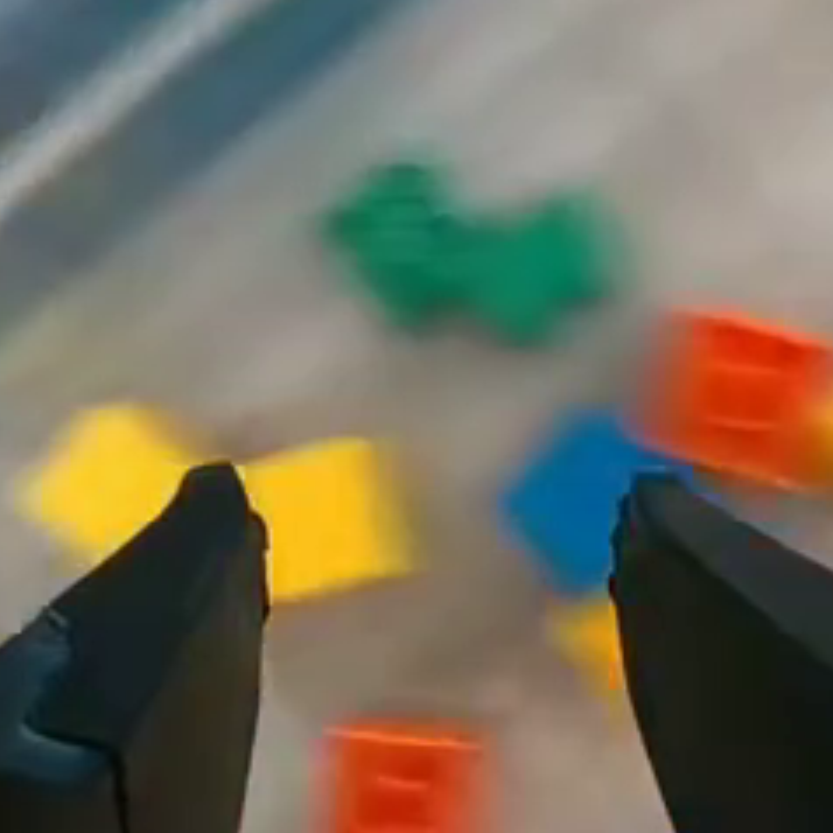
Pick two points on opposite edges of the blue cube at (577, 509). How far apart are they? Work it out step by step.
Actual size ≈ 3.1 cm
Edge pixels: (536, 556), (635, 447)
Apparent size = √((635 - 536)² + (556 - 447)²) = 147 px
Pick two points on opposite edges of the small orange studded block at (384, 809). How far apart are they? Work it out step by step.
Actual size ≈ 3.2 cm
Edge pixels: (328, 806), (478, 815)
Apparent size = √((478 - 328)² + (815 - 806)²) = 150 px
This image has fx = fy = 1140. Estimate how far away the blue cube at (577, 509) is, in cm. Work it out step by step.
Depth = focal length × actual size / apparent size = 1140 × 3.1 / 147 = 24.0 cm
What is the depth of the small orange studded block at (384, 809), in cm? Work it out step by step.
Depth = focal length × actual size / apparent size = 1140 × 3.2 / 150 = 24.3 cm
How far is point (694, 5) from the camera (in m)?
0.277
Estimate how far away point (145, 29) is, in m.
0.304
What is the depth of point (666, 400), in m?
0.237
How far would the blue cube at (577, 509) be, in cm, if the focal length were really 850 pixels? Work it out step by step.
Depth = focal length × actual size / apparent size = 850 × 3.1 / 147 = 17.9 cm
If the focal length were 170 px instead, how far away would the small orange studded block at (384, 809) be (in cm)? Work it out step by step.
Depth = focal length × actual size / apparent size = 170 × 3.2 / 150 = 3.6 cm
